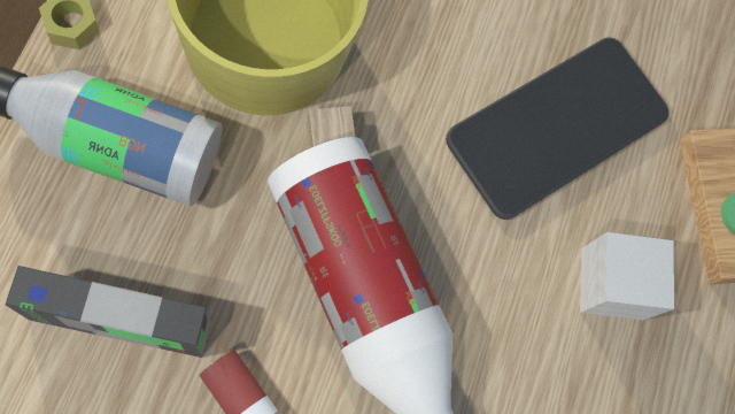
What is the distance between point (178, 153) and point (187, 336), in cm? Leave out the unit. 10.9
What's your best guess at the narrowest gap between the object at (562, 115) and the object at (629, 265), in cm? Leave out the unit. 4.2
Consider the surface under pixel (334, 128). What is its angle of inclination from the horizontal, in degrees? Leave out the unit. 0
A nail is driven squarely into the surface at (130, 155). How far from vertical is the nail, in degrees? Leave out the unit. 39
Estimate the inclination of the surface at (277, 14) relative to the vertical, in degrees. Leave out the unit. 90
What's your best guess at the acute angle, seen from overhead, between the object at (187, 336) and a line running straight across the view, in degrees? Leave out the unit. 11
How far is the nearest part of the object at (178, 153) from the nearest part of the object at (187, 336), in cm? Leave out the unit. 6.3
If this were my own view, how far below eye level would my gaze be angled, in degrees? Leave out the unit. 72
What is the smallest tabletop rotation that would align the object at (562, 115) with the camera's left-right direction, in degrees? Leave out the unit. 33
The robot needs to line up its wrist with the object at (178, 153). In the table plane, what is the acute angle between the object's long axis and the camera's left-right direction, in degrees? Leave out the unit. 19
